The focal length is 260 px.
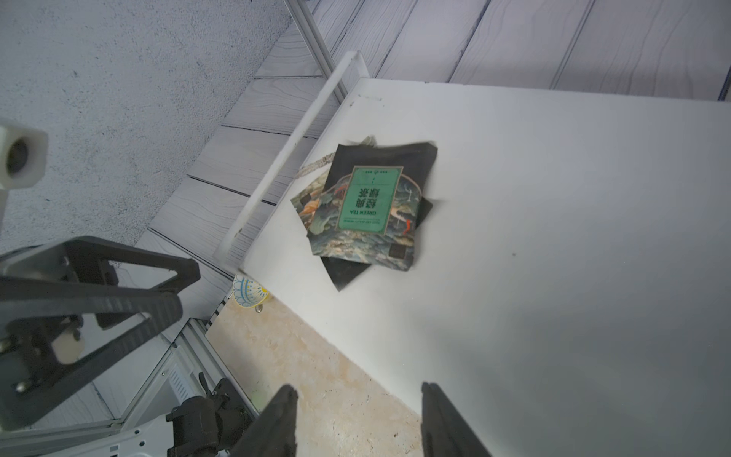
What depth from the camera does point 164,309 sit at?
15.0cm

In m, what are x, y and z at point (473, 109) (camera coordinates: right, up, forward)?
(0.079, 0.087, 0.179)

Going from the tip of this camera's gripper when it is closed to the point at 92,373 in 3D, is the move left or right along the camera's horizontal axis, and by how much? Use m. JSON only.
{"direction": "left", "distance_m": 0.142}

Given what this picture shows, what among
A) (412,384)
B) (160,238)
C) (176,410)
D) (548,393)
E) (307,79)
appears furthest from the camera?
(307,79)

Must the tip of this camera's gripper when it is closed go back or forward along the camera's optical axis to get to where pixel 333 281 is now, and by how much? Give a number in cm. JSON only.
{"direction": "forward", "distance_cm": 7.4}

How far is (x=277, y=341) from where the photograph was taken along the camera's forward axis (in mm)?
561

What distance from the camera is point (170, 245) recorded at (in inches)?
22.64

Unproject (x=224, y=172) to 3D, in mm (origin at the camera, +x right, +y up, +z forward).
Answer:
(-321, 155, 603)

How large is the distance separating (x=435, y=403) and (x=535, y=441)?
62 millimetres

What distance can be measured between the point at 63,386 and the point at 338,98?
25.0 centimetres

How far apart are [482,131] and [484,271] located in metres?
0.090

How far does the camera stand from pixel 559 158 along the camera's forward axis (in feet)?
0.467

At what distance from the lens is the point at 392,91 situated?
8.58 inches

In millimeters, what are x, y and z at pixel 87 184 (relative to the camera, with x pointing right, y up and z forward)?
(-475, 97, 446)

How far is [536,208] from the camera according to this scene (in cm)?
13.8

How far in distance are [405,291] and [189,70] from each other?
597mm

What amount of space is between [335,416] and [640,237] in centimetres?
48.0

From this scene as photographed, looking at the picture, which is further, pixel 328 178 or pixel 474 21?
pixel 474 21

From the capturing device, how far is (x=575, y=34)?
1.167ft

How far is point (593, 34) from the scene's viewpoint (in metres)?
0.345

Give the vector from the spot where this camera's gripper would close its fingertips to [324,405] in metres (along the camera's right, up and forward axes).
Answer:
(-0.067, -0.229, 0.378)

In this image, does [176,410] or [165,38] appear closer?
[176,410]

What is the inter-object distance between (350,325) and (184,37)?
596mm

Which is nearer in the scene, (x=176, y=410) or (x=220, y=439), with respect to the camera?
(x=176, y=410)

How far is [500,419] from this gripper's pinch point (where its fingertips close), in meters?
0.067

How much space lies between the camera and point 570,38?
36.1 cm

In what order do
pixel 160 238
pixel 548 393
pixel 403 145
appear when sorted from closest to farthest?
pixel 548 393 < pixel 403 145 < pixel 160 238
